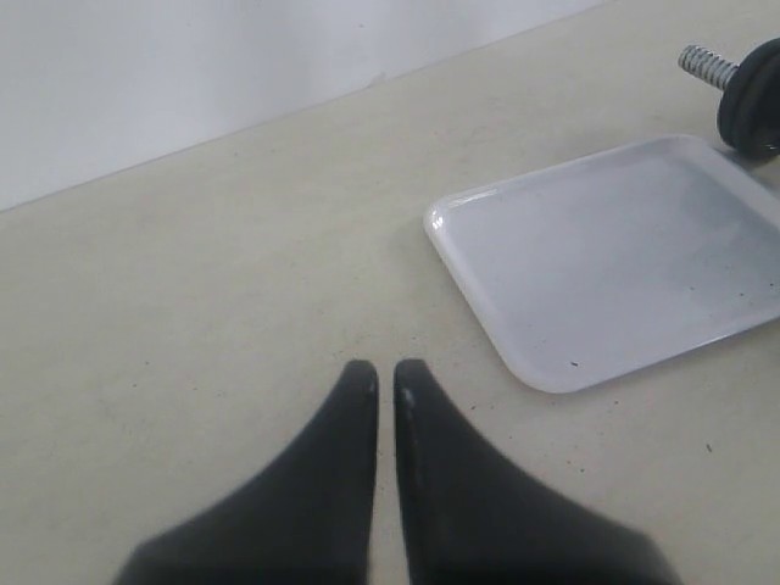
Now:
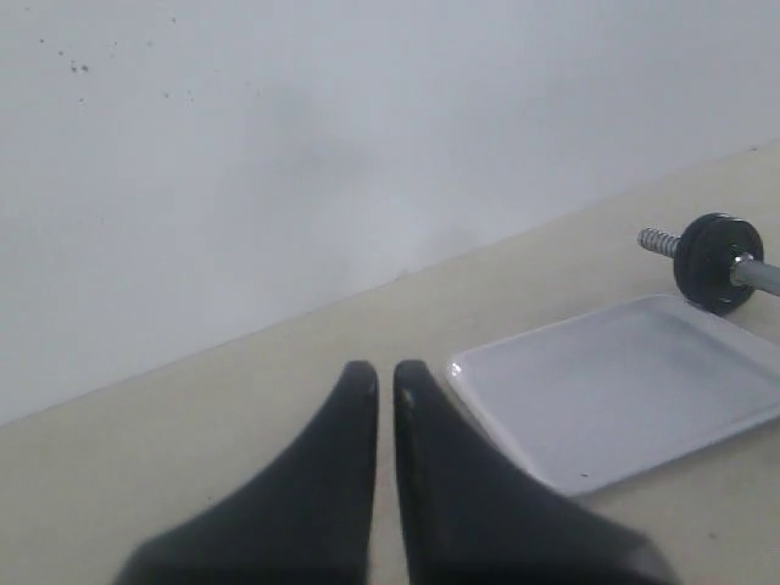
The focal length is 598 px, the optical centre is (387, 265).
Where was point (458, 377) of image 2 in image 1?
[441, 231]
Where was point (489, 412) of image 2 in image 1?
[474, 277]
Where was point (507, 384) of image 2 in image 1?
[497, 242]
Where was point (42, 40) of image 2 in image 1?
out of view
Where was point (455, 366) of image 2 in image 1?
[437, 216]
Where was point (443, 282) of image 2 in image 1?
[428, 95]
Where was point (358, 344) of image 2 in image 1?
[325, 173]
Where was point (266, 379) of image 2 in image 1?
[214, 213]
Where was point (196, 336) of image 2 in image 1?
[127, 149]
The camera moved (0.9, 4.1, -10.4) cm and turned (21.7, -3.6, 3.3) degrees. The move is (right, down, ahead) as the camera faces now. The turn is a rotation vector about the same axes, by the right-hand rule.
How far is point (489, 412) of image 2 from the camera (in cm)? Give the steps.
Match in image 1: (474, 277)
Lens distortion: small
Corrected for the turn = (474, 277) rotated by (-21.7, 3.6, -3.3) degrees = (530, 512)
Parallax in y = 512 - 412 = 100 px
Pixels from centre = 512 - 265 = 247 px
Depth = (focal length * move down - pixels from centre * move ahead) / parallax = (598 * 4.1 - 247 * (-10.4)) / 100 = (2451.8 - (-2568.8)) / 100 = 5020.6 / 100 = 50.2 cm
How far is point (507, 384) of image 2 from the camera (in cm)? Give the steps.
Match in image 1: (497, 242)
Lens distortion: small
Corrected for the turn = (497, 242) rotated by (-21.7, 3.6, -3.3) degrees = (550, 470)
Parallax in y = 470 - 384 = 86 px
Pixels from centre = 470 - 265 = 205 px
Depth = (focal length * move down - pixels from centre * move ahead) / parallax = (598 * 4.1 - 205 * (-10.4)) / 86 = (2451.8 - (-2132)) / 86 = 4583.8 / 86 = 53.3 cm
